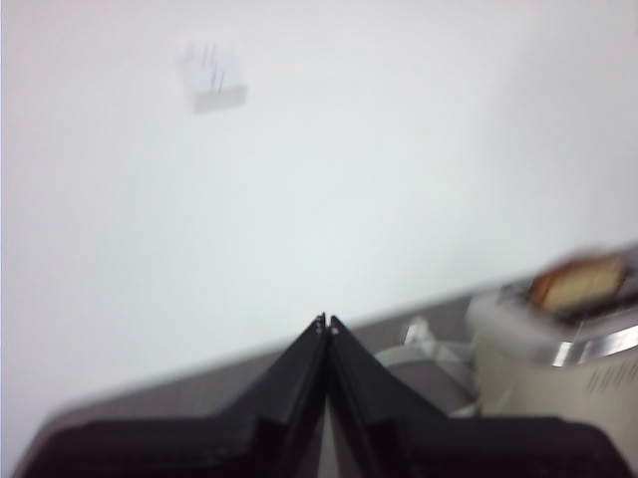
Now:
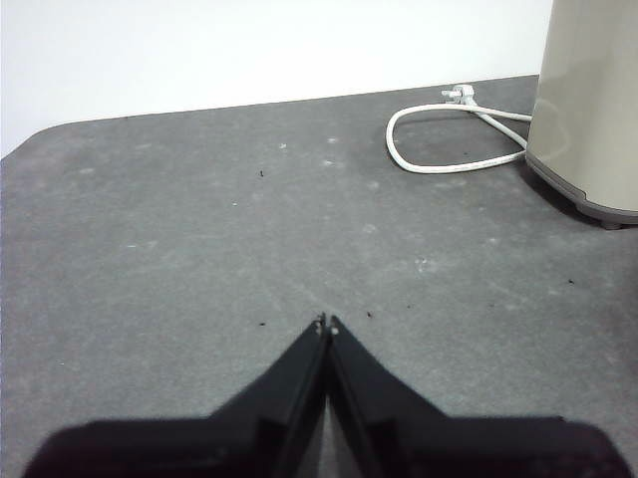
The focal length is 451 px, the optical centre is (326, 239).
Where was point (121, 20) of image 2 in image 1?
[116, 324]
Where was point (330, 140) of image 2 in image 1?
hidden
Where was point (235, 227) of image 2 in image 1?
out of view
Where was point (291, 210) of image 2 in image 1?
out of view
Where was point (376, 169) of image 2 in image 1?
hidden
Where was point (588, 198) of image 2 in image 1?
out of view
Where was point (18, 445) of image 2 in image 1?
out of view
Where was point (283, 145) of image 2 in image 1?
hidden
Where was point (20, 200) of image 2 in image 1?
out of view
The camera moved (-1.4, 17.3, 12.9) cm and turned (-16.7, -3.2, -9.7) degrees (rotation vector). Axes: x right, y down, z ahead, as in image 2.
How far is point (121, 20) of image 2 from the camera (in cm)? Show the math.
Match in image 1: (116, 324)
Lens distortion: small
With the camera's turn undone = (116, 324) rotated by (16.7, 3.2, 9.7) degrees = (146, 158)
Parallax in y = 158 − 20 = 138 px
Pixels from centre = 158 − 239 = -81 px
Depth = (focal length × move down − pixels from centre × move ahead) / parallax = (451 × 17.3 − (-81) × 12.9) / 138 = (7802.3 − (-1044.9)) / 138 = 8847.2 / 138 = 64.1 cm
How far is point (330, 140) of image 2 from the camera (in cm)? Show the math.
Match in image 1: hidden, so can't triangulate
Depth ≈ 58.8 cm
